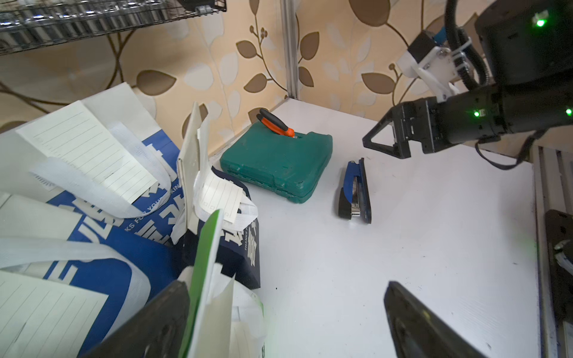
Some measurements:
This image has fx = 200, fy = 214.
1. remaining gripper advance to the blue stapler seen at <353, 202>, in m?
0.286 metres
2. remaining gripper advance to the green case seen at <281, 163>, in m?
0.358 metres
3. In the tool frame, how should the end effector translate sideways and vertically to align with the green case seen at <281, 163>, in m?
0.010 metres left, 0.088 metres down
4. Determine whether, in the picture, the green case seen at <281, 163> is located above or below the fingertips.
above
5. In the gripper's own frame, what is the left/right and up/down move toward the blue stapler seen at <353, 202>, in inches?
5.5 inches right, 5.5 inches down
